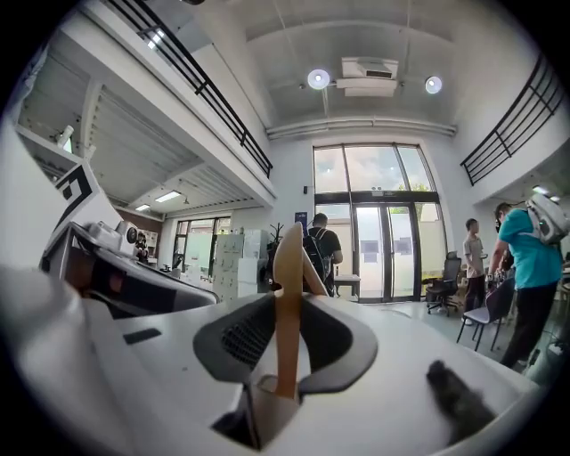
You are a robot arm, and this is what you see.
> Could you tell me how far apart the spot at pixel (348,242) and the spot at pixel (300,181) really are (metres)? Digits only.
2.04
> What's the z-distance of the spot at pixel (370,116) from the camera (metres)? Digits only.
2.82
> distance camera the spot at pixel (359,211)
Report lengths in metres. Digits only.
3.23
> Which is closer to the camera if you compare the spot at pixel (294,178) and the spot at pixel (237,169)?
spot at pixel (237,169)
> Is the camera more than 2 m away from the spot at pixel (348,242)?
yes
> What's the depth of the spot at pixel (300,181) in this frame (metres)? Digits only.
3.56
